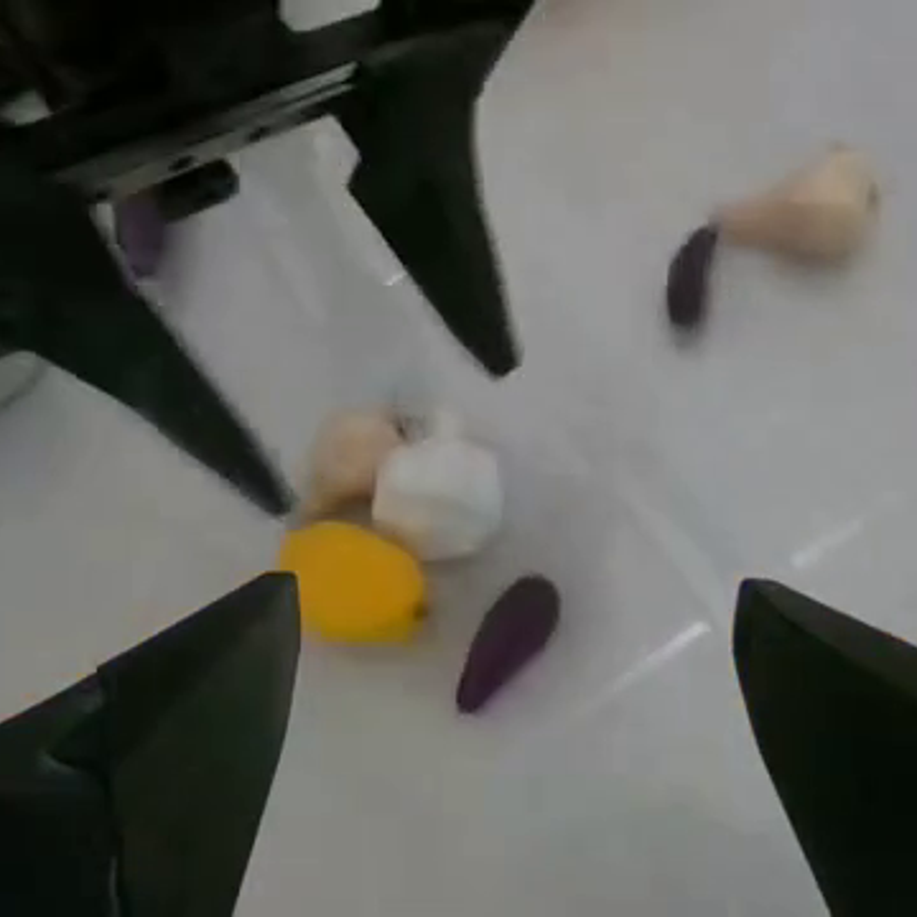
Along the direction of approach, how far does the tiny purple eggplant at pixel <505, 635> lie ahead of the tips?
18.1 centimeters
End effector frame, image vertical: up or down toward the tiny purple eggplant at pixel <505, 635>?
down
